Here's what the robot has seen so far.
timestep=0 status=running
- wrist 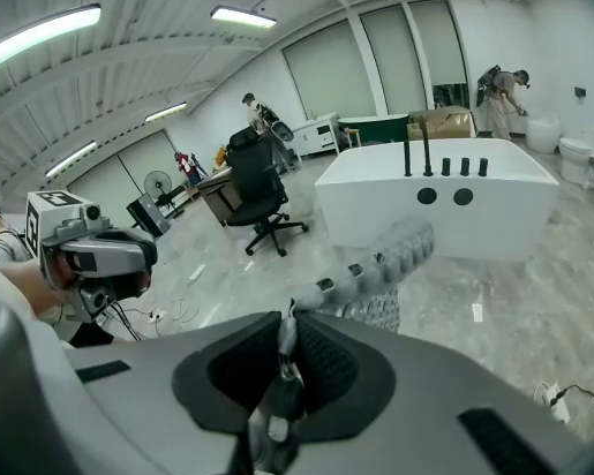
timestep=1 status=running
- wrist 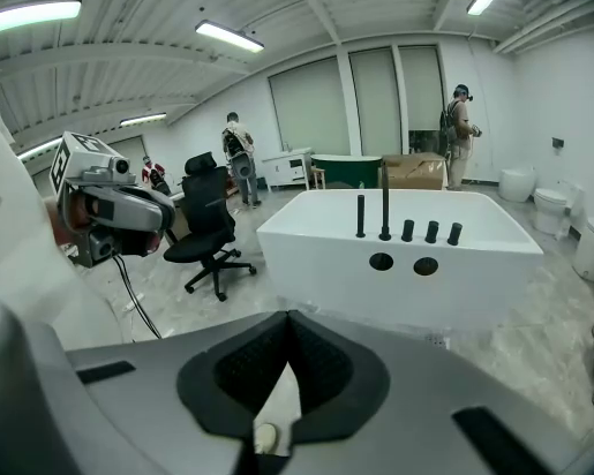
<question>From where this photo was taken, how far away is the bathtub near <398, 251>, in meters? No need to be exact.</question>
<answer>0.7 metres</answer>
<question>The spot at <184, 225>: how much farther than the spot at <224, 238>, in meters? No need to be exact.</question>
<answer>0.3 metres</answer>
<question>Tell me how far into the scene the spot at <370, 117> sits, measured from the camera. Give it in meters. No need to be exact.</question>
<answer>2.8 metres</answer>
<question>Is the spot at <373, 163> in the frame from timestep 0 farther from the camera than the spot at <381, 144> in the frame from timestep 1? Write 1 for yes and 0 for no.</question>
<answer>0</answer>
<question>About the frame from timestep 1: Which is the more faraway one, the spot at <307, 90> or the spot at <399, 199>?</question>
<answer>the spot at <307, 90></answer>
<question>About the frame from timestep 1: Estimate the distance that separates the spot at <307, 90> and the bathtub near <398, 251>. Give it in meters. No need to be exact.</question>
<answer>3.8 metres</answer>
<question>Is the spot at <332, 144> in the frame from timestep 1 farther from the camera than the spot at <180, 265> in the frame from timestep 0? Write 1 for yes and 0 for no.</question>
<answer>1</answer>
